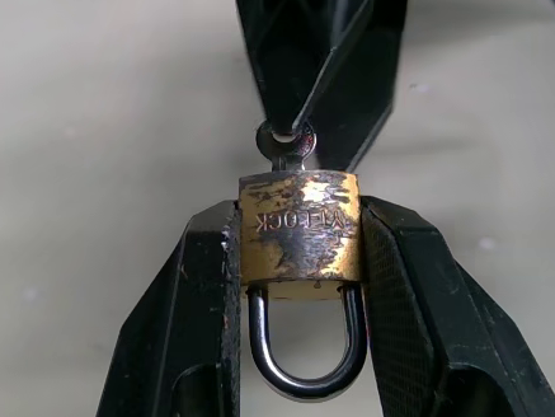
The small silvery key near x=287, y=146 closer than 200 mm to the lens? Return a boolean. True
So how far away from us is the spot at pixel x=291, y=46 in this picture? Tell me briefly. Roughly 95 mm from the viewpoint.
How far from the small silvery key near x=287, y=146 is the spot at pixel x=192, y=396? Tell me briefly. Best guess: 56 mm.
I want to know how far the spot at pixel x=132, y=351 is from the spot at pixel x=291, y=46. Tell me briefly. Straight line: 62 mm.
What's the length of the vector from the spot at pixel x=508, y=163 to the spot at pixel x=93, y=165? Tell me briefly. Around 187 mm, point to point.
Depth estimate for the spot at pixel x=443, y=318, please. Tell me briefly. Looks like 65 mm.
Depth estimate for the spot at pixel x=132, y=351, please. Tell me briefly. The camera is 63 mm from the spot at pixel x=132, y=351.
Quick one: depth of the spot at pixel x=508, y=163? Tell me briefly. Its depth is about 221 mm.
